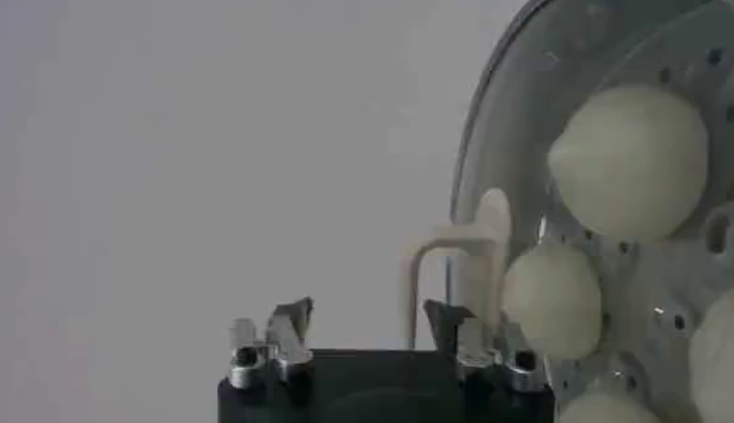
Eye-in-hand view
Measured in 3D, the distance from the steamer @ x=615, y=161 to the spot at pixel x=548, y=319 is 0.116 meters.
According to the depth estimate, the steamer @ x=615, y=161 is 0.183 meters from the camera.
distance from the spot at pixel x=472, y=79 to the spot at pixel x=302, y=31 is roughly 0.197 meters
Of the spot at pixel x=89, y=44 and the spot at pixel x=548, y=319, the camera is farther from the spot at pixel x=89, y=44.
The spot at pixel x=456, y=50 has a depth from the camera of 0.475 meters.
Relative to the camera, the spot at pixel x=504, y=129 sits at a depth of 0.271 meters.
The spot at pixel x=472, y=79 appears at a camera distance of 0.481 meters.
